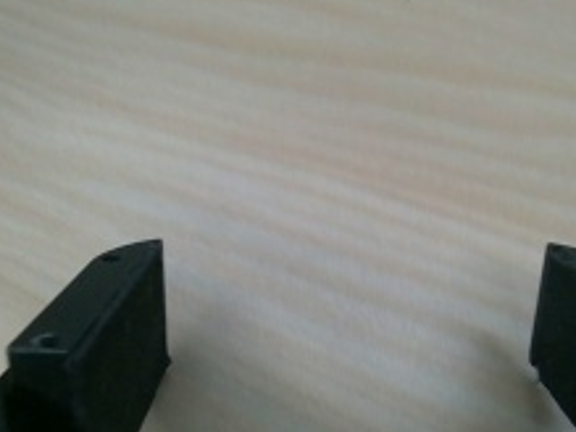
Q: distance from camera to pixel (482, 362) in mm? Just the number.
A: 107
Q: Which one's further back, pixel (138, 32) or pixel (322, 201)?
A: pixel (138, 32)
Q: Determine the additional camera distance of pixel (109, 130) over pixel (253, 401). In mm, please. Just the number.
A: 35
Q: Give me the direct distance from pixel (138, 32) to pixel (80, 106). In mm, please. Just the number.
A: 29
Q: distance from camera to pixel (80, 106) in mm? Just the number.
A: 141
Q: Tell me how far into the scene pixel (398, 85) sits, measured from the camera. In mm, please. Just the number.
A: 147
